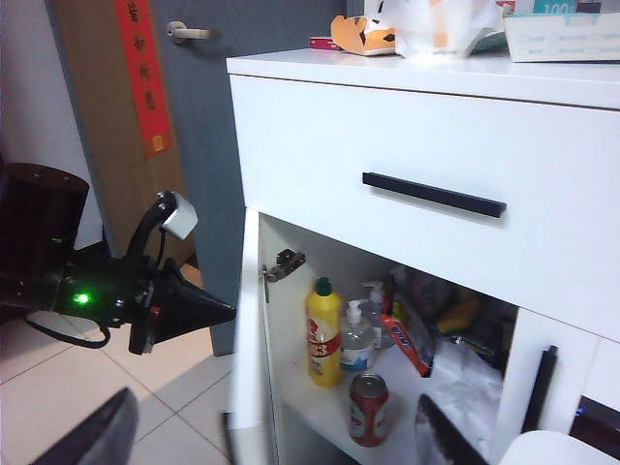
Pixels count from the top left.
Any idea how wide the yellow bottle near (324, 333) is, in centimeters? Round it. 6 cm
